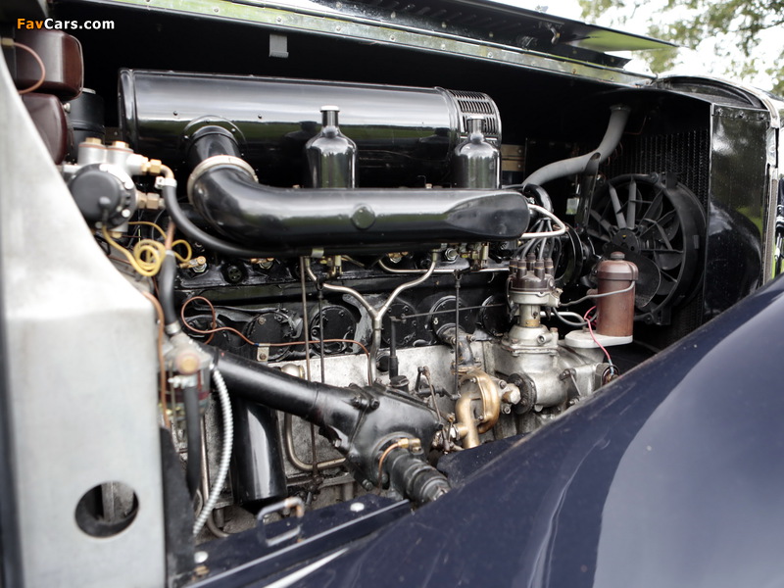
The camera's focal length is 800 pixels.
Prompt: Quick check: width of the black intake manifold pipe at pixel <338, 206>?
Response: about 0.3 feet

Prompt: What is the true length of the hose clamp at pixel <218, 164>, not its size in pixels?
Response: about 0.3 feet

Prompt: Give an estimate of the distance between the shiny metal cylinder at pixel <293, 120> and the black intake manifold pipe at pixel <338, 206>.
Response: about 0.8 feet

Prompt: I'm about to grab the shiny metal cylinder at pixel <293, 120>. How wide is it?
Response: about 0.6 feet

Prompt: Is it the copper pipe at pixel <465, 407> or the hose clamp at pixel <218, 164> that's closer to the camera?
Response: the hose clamp

Prompt: Longest side of the copper pipe at pixel <465, 407> — how long?
Response: about 0.5 feet

Prompt: Where along the depth axis is the black intake manifold pipe at pixel <338, 206>, counting from the camera?
Response: about 3.7 feet

